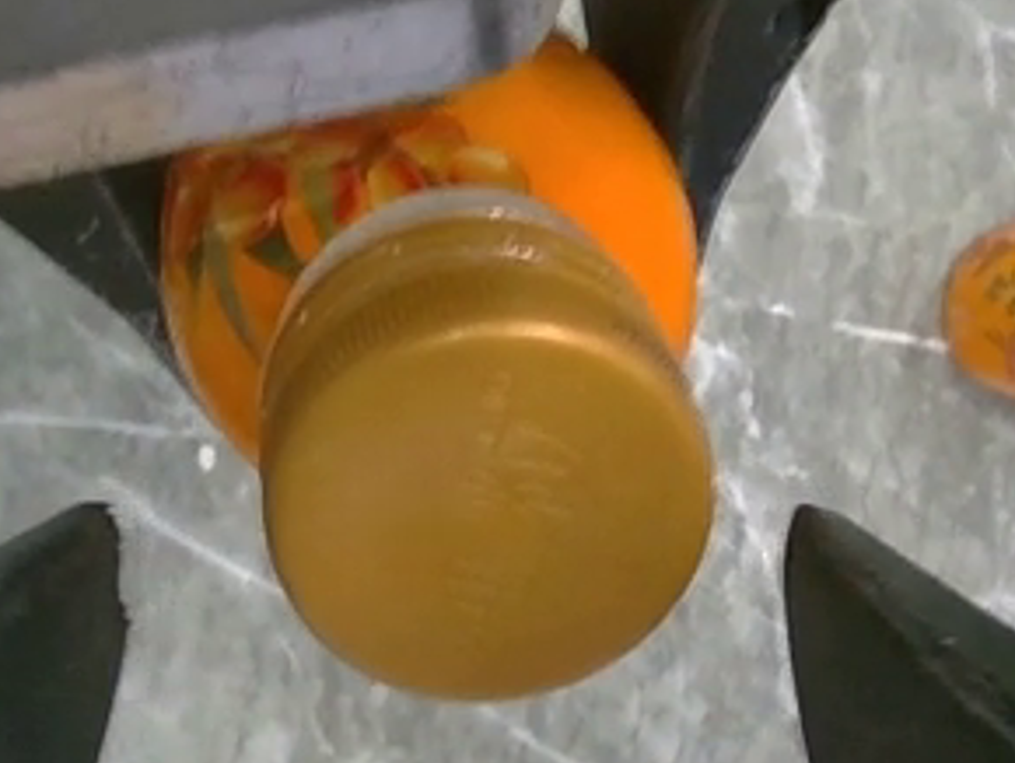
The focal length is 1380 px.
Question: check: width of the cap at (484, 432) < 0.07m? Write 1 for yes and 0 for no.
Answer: 1

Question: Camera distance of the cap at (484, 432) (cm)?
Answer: The z-distance from the camera to the cap at (484, 432) is 11.4cm.

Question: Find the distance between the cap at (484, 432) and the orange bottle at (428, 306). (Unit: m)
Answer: As the crow flies, the cap at (484, 432) to the orange bottle at (428, 306) is 0.011m.

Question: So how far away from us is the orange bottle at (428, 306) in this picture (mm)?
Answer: The camera sees the orange bottle at (428, 306) at a depth of 113mm.

